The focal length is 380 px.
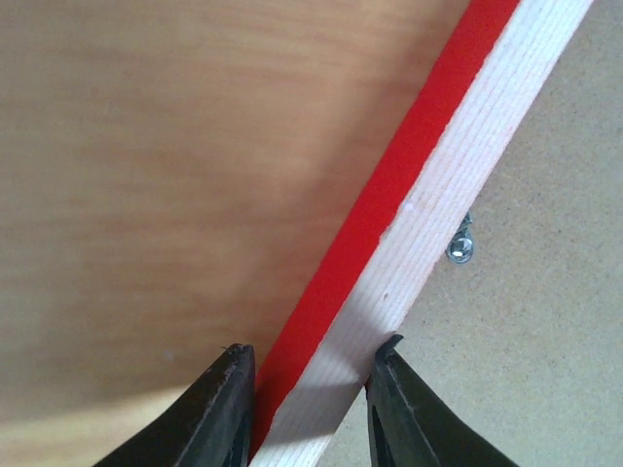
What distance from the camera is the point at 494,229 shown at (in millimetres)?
103

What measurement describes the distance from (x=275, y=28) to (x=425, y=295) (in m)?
0.075

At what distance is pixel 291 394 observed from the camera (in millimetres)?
79

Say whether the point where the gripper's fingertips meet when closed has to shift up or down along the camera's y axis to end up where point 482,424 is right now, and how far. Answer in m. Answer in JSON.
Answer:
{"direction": "down", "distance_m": 0.031}

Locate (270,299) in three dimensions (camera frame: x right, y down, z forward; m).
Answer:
(-0.010, 0.018, 0.098)

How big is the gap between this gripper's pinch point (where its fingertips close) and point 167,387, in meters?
0.037

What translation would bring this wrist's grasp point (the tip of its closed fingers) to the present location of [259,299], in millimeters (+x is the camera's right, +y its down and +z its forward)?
(-13, -16, 2)

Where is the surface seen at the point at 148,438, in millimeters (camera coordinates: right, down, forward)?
(-23, 30, 55)

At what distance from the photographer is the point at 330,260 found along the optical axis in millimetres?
94

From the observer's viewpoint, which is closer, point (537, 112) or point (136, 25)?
point (136, 25)

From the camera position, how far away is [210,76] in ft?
0.264

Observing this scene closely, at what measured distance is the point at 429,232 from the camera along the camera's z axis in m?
0.079

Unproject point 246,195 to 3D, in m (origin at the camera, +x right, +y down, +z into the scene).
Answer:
(-0.014, -0.008, 0.089)

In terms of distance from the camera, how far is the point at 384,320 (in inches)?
3.18

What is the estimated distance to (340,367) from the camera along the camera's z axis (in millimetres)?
80

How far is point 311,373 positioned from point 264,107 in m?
0.058

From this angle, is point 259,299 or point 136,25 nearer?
point 136,25

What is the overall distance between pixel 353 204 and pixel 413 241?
24mm

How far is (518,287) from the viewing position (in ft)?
0.364

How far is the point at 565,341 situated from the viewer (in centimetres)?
12.3

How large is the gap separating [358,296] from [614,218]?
96 millimetres

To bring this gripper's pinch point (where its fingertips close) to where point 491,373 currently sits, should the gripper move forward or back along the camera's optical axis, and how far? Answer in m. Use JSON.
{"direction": "forward", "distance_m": 0.022}

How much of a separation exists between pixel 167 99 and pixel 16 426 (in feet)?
0.271

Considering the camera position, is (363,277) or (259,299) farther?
(259,299)

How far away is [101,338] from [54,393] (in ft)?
0.056
